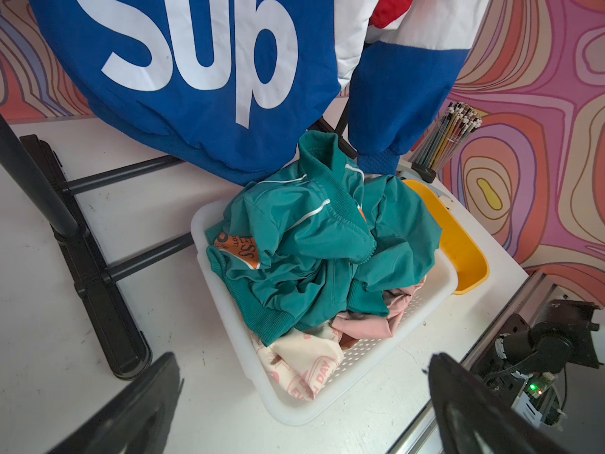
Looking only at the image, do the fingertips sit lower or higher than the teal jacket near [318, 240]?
In the image, the fingertips appear lower than the teal jacket near [318, 240].
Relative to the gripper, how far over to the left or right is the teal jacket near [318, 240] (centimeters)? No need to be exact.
For the teal jacket near [318, 240]: 2 centimeters right.
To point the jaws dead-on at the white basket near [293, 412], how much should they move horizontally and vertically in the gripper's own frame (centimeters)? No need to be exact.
The gripper should go 1 centimeter left and 17 centimeters down.
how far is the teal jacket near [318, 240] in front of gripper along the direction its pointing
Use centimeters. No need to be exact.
18 centimeters or so.
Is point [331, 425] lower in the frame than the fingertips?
Yes.
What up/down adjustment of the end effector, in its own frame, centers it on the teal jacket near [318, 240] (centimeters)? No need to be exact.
The up/down move of the end effector in its own frame that lines it up with the teal jacket near [318, 240] is 5 centimeters down.
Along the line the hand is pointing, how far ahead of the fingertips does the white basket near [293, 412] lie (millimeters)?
77 millimeters more.
